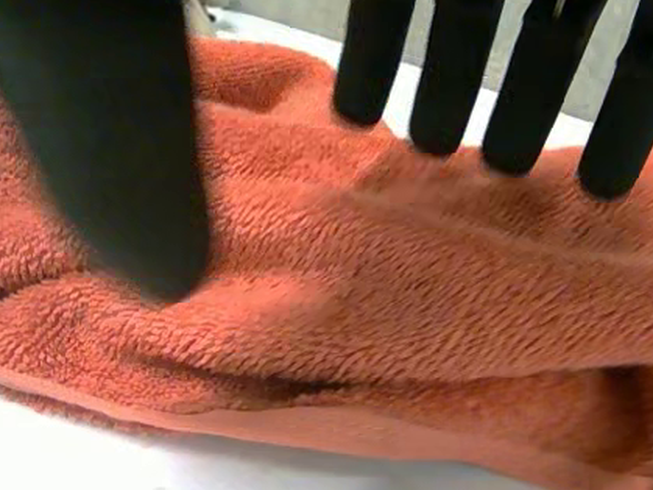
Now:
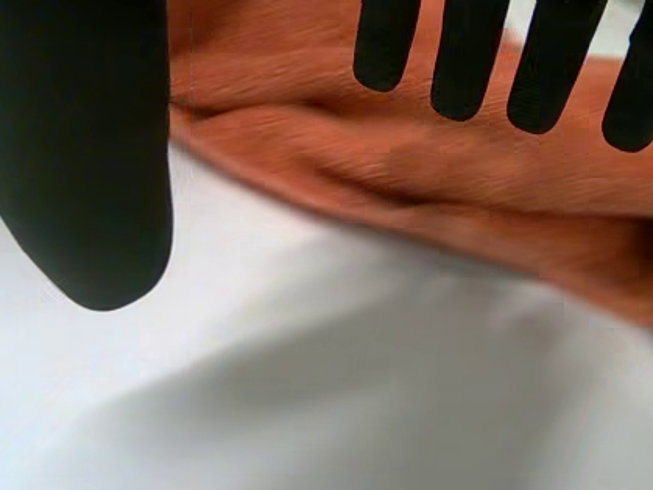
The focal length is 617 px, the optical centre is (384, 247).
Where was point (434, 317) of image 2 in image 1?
out of view
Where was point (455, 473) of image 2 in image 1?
out of view
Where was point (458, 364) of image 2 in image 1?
out of view
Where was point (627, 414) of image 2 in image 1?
out of view
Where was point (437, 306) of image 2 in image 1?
out of view
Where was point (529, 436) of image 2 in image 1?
out of view
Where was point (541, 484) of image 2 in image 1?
out of view
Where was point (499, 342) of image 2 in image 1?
out of view
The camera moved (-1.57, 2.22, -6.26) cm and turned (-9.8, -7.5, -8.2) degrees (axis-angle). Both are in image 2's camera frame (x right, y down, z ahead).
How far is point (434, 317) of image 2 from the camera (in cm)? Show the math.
Match in image 1: out of view, so can't triangulate
Depth ≈ 19.3 cm
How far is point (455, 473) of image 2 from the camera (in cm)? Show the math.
Match in image 1: out of view, so can't triangulate
Depth ≈ 15.6 cm
